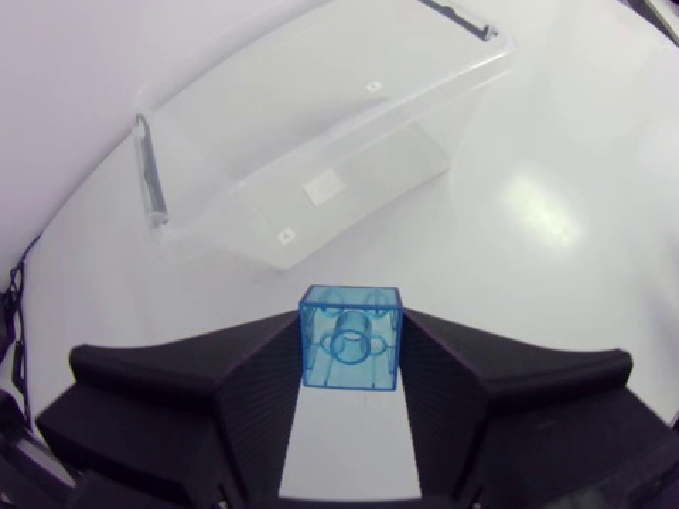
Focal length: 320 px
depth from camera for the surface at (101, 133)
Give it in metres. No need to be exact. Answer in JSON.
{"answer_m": 0.43}
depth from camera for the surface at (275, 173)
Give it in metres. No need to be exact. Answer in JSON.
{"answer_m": 0.16}
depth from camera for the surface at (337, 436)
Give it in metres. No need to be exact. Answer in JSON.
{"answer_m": 0.28}
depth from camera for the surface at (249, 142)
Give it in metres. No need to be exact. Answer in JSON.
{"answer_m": 0.40}
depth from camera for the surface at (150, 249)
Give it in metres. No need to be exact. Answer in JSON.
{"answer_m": 0.38}
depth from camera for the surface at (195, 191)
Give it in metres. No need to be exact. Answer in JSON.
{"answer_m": 0.39}
